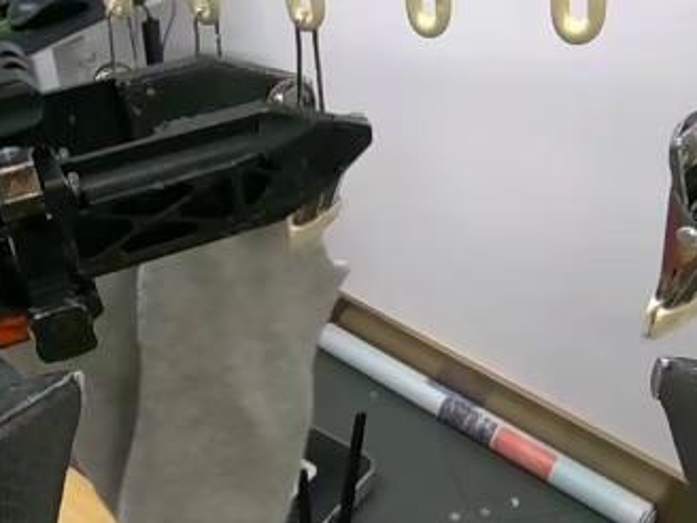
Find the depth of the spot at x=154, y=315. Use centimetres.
About 24.3 cm.
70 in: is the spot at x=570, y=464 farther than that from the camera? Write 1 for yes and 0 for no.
0
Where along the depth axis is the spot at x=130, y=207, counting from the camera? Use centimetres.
Its depth is about 16.6 cm.
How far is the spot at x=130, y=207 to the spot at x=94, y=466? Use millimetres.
Close to 179 mm.
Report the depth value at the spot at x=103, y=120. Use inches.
I'd estimate 8.0 in.
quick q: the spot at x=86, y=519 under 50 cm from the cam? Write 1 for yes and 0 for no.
1
